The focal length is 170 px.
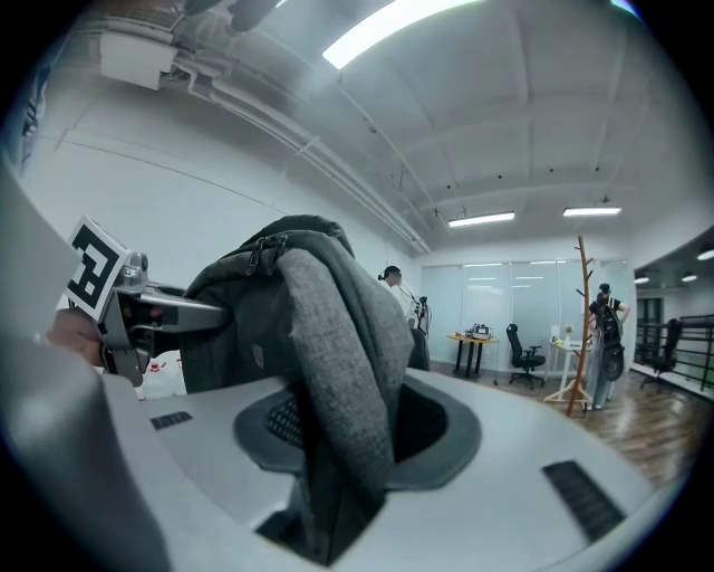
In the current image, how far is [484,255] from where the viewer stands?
3162 millimetres

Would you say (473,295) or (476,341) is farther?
(473,295)

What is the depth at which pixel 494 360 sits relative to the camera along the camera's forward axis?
269.0cm

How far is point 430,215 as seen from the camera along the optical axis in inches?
140.27

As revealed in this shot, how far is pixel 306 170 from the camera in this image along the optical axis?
191.2 cm

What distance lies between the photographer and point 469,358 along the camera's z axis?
102.91 inches

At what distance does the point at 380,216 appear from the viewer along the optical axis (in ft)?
8.453

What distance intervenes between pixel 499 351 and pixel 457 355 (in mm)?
868

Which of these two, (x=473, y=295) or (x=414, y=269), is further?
(x=414, y=269)

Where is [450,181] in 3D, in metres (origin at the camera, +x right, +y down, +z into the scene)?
(1.743, -1.980, 2.652)

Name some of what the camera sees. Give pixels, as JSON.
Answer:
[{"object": "wooden coat stand", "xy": [586, 325]}]

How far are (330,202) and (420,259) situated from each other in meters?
2.746

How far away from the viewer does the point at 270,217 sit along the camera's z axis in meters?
1.606

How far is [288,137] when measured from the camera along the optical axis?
1277mm

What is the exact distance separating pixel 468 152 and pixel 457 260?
2.246 meters

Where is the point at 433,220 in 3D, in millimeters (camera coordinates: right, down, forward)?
(1851, -1614, 3771)

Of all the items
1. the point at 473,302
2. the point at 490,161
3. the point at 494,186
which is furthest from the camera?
the point at 473,302

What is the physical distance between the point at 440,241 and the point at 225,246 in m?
4.167
